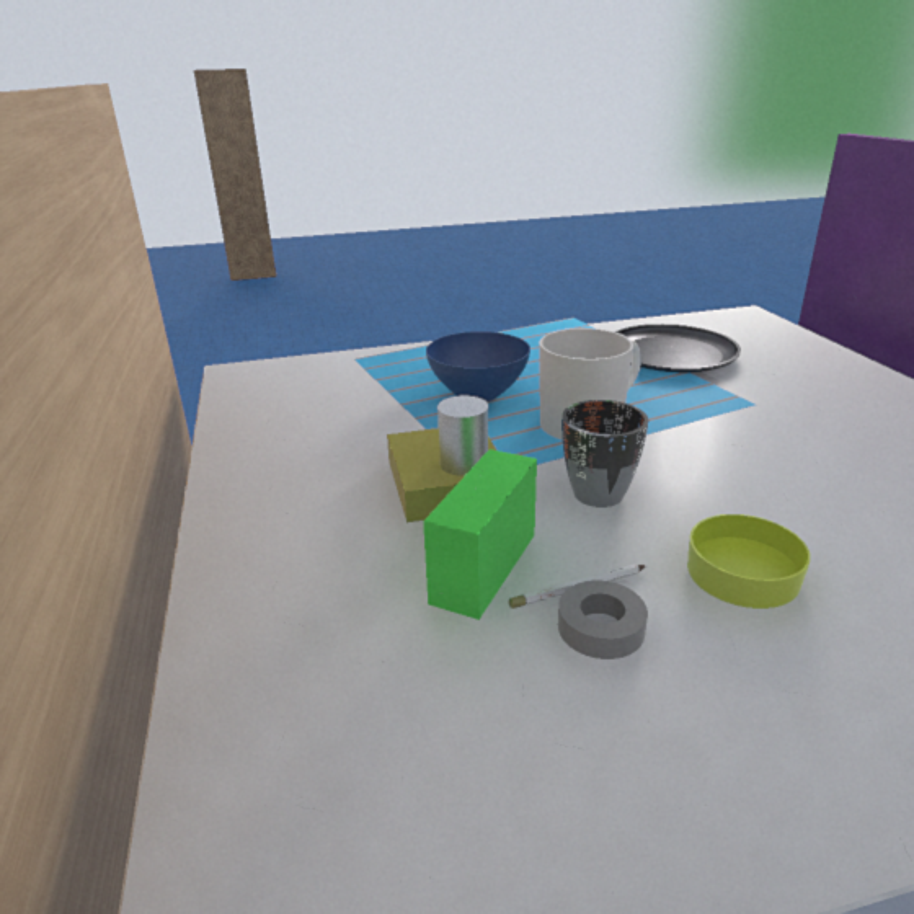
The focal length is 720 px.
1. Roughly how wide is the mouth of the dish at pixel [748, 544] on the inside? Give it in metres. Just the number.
0.085
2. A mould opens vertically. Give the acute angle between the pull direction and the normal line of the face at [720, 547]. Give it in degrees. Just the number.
1
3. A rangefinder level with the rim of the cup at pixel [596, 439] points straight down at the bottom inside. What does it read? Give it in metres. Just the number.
0.079
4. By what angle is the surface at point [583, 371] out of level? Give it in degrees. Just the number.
89
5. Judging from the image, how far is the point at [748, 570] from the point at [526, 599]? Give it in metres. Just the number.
0.181
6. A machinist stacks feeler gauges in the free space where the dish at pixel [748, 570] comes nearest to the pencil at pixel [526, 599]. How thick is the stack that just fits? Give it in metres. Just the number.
0.032
